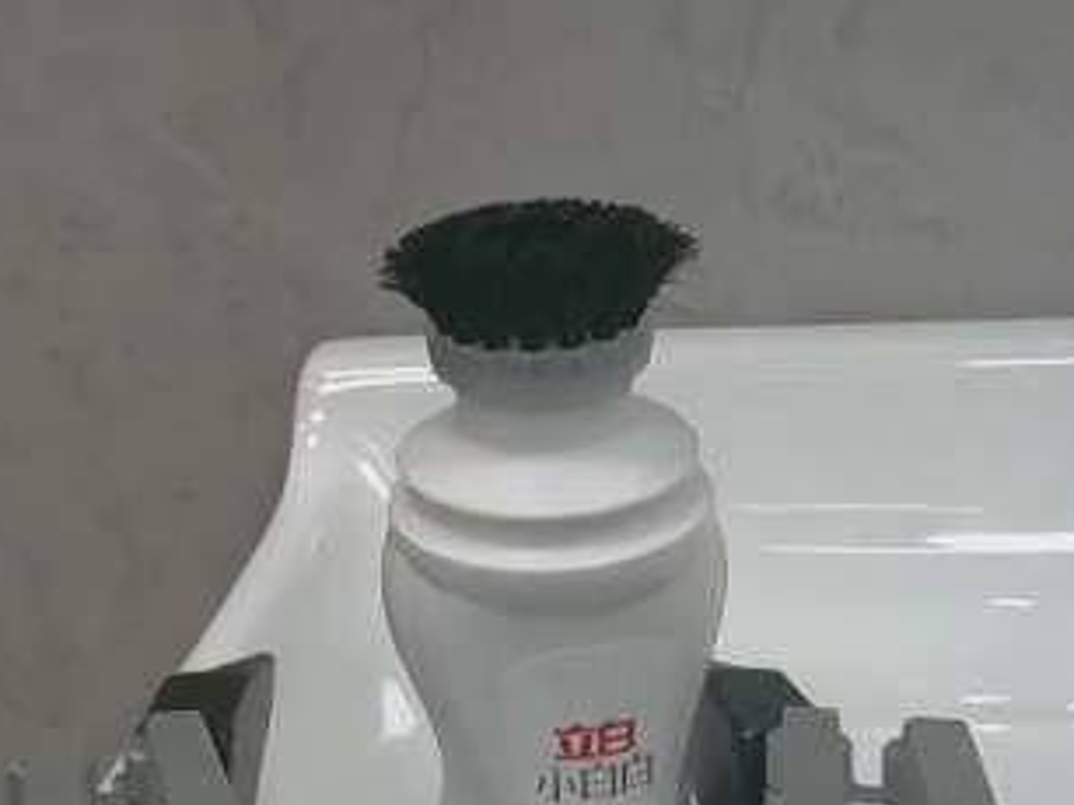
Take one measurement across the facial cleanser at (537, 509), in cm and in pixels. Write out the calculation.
Physical span ≈ 3.8 cm
Edges: (390, 509), (715, 509)
Span in pixels = 715 − 390 = 325 px
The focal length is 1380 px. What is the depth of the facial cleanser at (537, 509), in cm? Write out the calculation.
Distance from the camera = focal length × physical span ÷ span in pixels = 1380 × 3.8 ÷ 325 = 16.1 cm
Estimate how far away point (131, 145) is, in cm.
38.9
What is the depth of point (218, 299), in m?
0.400
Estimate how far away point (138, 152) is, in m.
0.389
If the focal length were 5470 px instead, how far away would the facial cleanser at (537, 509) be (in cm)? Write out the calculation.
Distance from the camera = focal length × physical span ÷ span in pixels = 5470 × 3.8 ÷ 325 = 64.0 cm
